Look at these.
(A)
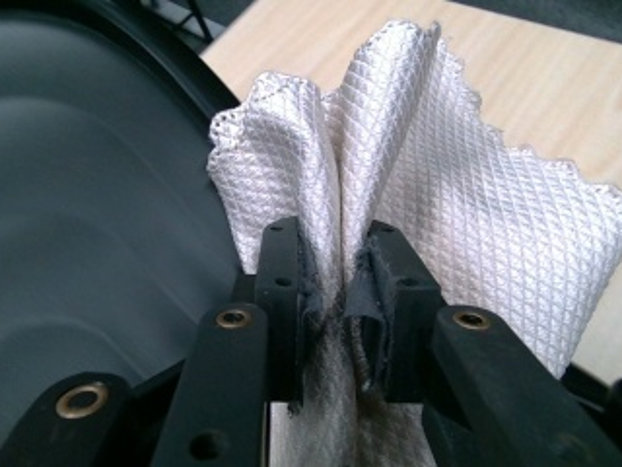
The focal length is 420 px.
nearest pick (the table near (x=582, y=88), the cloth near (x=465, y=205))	The cloth
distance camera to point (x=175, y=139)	5.0 inches
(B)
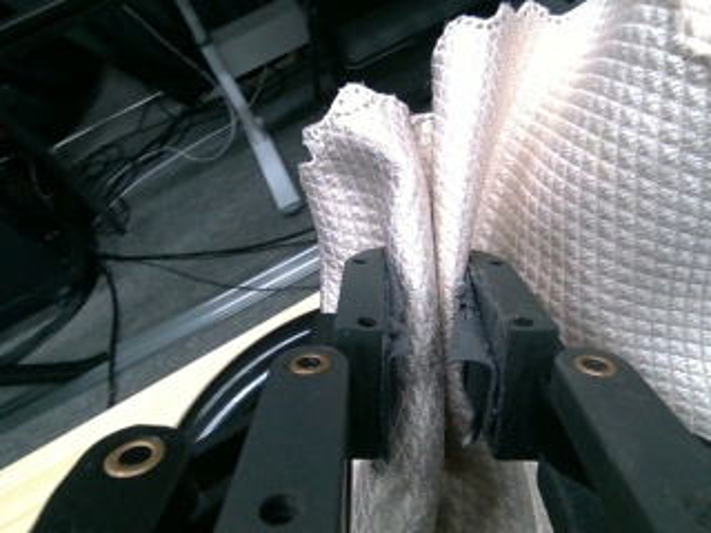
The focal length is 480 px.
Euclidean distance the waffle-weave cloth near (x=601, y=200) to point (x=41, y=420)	57.7 inches
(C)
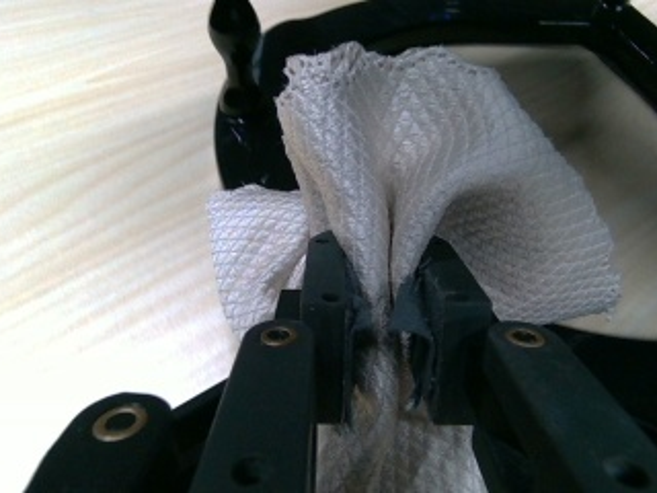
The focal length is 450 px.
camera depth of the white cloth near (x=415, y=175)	4.0 inches
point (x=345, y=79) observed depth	3.9 inches
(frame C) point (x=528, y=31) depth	10.0 inches
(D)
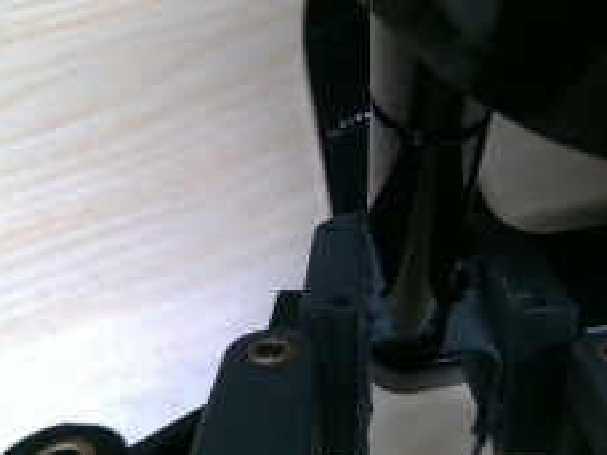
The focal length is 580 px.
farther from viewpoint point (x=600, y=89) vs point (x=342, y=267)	Point (x=342, y=267)
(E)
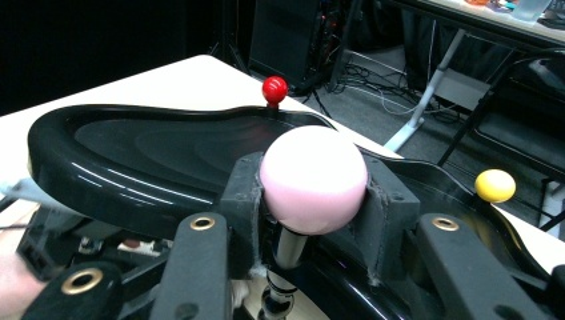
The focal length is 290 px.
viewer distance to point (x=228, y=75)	25.0 inches
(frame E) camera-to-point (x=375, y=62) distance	85.2 inches
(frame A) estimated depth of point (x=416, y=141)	4.6 inches
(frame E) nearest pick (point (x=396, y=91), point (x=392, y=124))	Point (x=392, y=124)
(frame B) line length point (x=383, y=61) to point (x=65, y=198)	44.4 inches
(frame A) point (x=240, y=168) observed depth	4.0 inches
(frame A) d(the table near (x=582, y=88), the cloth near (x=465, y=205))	10.9 inches
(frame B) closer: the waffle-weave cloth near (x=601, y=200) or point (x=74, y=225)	The waffle-weave cloth near (x=601, y=200)
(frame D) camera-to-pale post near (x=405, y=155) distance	3.1 inches
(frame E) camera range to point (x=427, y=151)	62.6 inches
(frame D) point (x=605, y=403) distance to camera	2.4 inches
